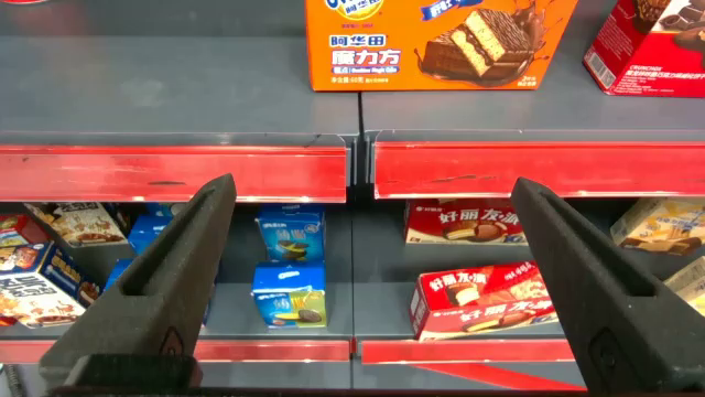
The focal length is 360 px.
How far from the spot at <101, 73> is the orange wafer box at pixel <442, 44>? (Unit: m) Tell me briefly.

~0.281 metres

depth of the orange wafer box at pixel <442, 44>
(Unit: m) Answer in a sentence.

I'd say 0.255 metres.

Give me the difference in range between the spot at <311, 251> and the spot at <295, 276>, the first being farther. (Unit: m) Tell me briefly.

Just about 0.107 metres.

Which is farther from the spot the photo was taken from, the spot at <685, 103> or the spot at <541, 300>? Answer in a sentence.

The spot at <541, 300> is the more distant one.

